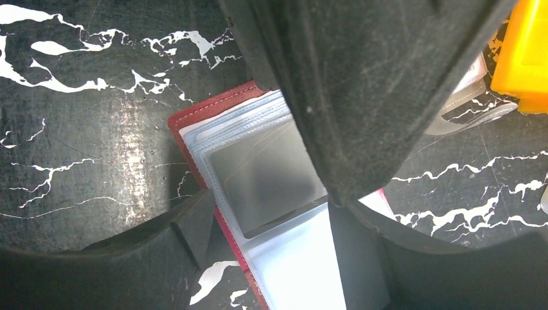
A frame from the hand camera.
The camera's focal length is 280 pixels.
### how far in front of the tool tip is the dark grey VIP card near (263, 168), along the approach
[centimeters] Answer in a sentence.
The axial distance from the jaws to the dark grey VIP card near (263, 168) is 1.2 centimeters.

